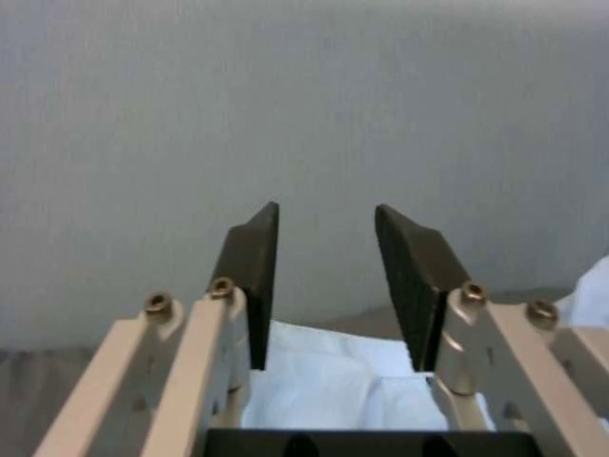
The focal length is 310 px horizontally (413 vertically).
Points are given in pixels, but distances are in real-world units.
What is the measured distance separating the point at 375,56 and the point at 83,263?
411 mm

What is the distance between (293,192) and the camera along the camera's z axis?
0.41 meters

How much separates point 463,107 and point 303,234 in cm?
26.2

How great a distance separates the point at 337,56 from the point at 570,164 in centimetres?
42.1

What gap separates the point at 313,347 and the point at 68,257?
1.013 ft

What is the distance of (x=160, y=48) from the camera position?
333 millimetres

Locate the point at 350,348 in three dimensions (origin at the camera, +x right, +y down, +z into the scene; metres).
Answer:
(0.055, 0.100, 0.348)

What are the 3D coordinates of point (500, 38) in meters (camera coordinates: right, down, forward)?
(0.270, -0.195, 0.414)

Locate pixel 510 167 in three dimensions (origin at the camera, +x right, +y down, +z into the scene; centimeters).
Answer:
(32.5, -7.4, 47.6)

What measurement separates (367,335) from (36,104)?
17.75 inches

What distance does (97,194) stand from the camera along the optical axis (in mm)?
361

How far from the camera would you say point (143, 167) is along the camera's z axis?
0.36 meters

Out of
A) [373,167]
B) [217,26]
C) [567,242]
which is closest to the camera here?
[217,26]

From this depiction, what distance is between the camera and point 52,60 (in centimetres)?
31.6

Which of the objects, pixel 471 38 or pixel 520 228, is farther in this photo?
pixel 520 228

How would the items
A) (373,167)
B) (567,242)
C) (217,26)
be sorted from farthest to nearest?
(567,242), (373,167), (217,26)

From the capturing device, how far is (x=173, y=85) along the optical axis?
346mm

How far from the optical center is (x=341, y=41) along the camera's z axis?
0.37m

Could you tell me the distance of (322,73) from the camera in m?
0.38

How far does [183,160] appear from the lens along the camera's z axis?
1.217ft

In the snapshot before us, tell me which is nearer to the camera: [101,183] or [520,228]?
[101,183]

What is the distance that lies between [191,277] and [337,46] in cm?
29.1

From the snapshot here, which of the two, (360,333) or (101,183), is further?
(360,333)
